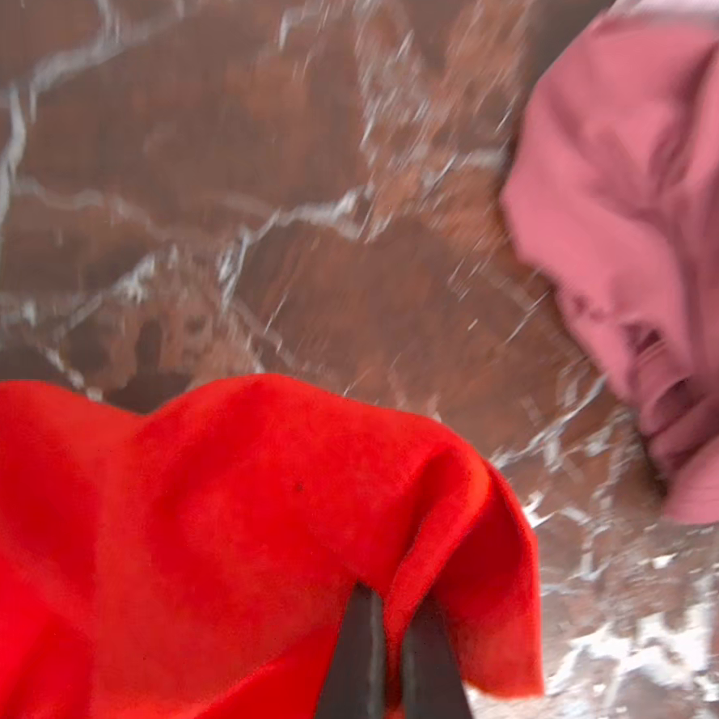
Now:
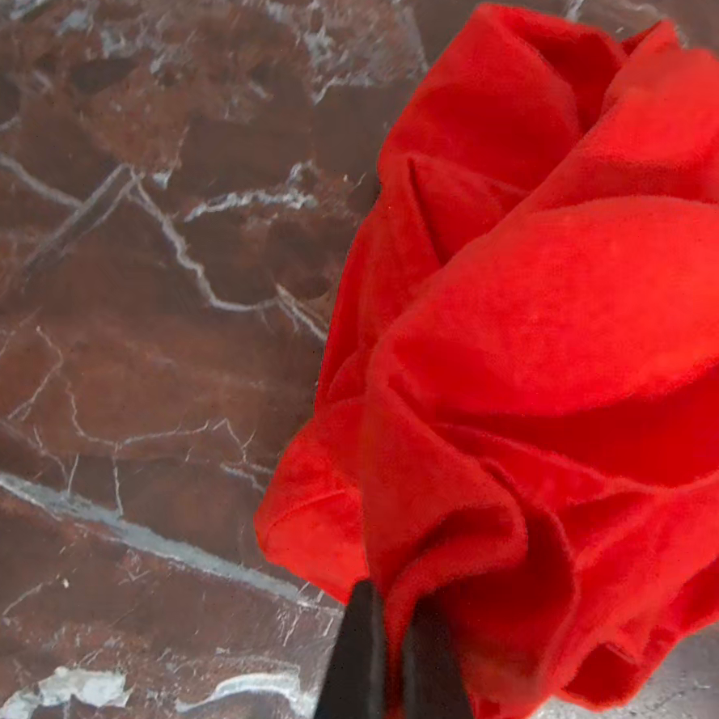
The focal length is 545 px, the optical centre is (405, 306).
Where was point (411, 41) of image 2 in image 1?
out of view
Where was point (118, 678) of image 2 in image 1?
out of view
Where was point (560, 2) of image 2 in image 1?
out of view
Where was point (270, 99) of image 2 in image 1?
out of view
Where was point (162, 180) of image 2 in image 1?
out of view
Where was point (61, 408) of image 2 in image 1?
out of view
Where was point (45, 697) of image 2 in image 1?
out of view
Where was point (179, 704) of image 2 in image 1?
out of view
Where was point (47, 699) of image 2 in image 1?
out of view
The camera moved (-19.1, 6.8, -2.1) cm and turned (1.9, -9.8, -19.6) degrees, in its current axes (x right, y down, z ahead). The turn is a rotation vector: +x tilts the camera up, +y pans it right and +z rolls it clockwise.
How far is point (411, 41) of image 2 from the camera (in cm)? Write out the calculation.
In image 1: out of view, so can't triangulate
Depth ≈ 25.3 cm
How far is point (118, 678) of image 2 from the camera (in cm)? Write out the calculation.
In image 1: out of view, so can't triangulate
Depth ≈ 20.7 cm
